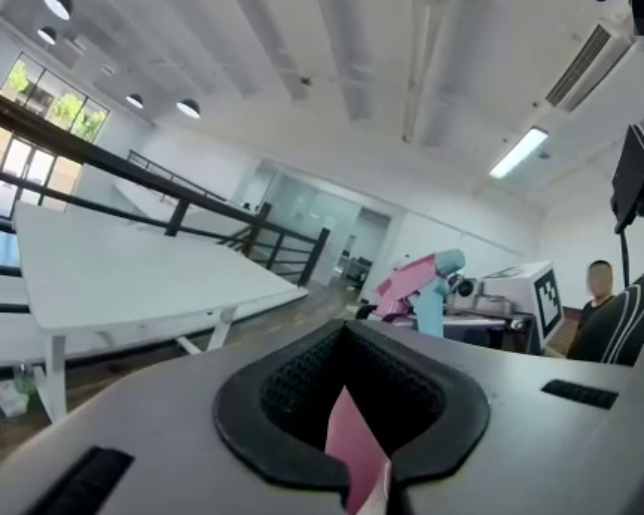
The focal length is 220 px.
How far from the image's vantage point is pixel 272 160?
444.8cm

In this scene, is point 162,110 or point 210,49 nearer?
point 210,49

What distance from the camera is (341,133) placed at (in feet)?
13.461

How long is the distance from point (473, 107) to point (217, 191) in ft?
17.108

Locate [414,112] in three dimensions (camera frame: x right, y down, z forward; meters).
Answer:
(1.433, -2.212, 2.833)

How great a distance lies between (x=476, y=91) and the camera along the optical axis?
6.579ft

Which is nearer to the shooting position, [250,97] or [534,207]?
[534,207]

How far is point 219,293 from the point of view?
861mm

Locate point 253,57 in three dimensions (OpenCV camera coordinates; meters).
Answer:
(-1.436, -3.806, 3.229)

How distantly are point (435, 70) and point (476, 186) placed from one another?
246.6cm

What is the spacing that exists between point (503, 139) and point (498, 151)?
1.149 feet

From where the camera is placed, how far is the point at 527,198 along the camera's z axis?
10.632 feet

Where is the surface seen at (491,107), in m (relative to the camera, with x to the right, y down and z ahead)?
(2.316, -1.936, 2.121)

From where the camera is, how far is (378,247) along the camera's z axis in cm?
620.4

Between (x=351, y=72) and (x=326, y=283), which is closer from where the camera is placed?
(x=351, y=72)

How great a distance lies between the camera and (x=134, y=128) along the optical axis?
5302 millimetres

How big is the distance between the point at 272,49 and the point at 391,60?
219.2 cm

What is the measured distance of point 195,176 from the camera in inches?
192.04

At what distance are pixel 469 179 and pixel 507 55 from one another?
246.6cm

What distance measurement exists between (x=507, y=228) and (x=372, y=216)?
3.514 meters

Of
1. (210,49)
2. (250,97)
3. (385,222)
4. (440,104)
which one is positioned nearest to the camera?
(440,104)

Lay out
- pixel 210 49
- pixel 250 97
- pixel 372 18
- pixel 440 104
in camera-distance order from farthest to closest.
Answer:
1. pixel 250 97
2. pixel 210 49
3. pixel 440 104
4. pixel 372 18

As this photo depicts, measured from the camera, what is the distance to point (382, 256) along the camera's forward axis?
578.1cm
